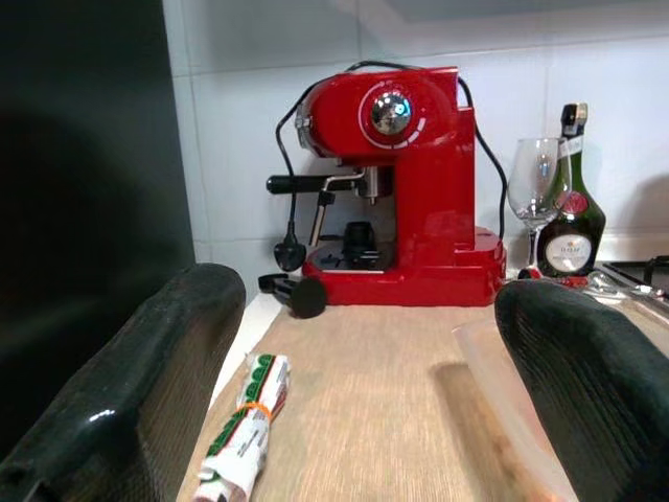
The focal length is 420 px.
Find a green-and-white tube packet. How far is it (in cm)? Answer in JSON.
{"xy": [247, 421], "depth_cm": 26.1}
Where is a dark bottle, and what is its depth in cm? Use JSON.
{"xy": [569, 225], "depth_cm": 57.0}
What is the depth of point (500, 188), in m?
0.668
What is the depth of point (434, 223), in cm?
50.7
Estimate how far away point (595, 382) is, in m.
0.066
